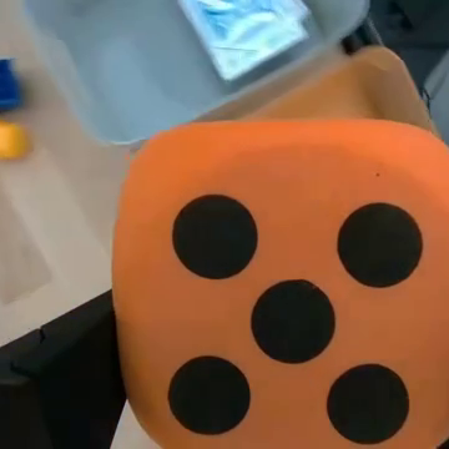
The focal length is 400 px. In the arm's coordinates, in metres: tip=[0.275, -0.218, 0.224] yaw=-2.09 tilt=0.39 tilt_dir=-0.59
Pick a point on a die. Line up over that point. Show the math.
Die: at (301, 247)
Where the gripper would land: (290, 295)
Offset right in the picture ≈ -0.002 m
Offset up in the picture ≈ 0.014 m
Picture right, in the arm's axes = (cos(yaw), sin(yaw)) = (cos(-2.09), sin(-2.09)) = (-0.496, -0.868)
Picture up, in the arm's axes = (-sin(yaw), cos(yaw)) = (0.868, -0.496)
Move = offset right × picture right + offset up × picture up = -0.002 × (-0.496, -0.868) + 0.014 × (0.868, -0.496) = (0.013, -0.005) m
New position = tip + move = (0.275, -0.218) + (0.013, -0.005) = (0.288, -0.223) m
Length of the move = √(0.013² + (-0.005)²) = 0.014 m
Lined up to begin with (within 0.02 m)? 0.014 < 0.02, so yes
